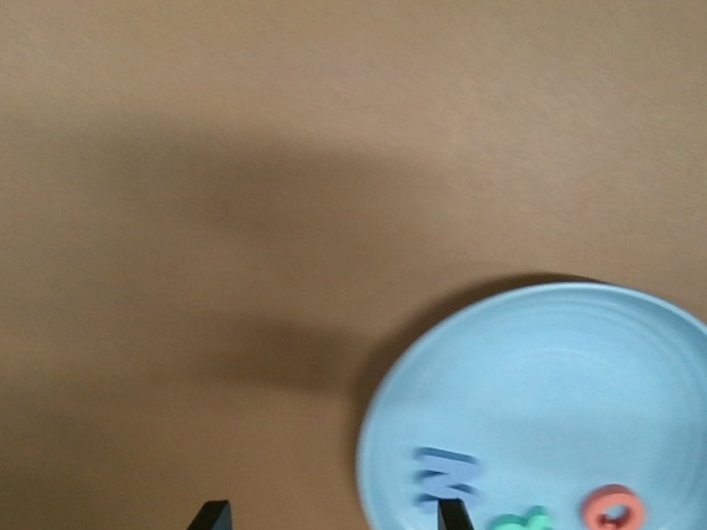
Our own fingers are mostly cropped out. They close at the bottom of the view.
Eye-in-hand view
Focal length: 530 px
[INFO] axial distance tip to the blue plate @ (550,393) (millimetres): 108
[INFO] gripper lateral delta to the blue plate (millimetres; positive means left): -106
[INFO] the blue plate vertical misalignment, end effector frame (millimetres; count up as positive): +13
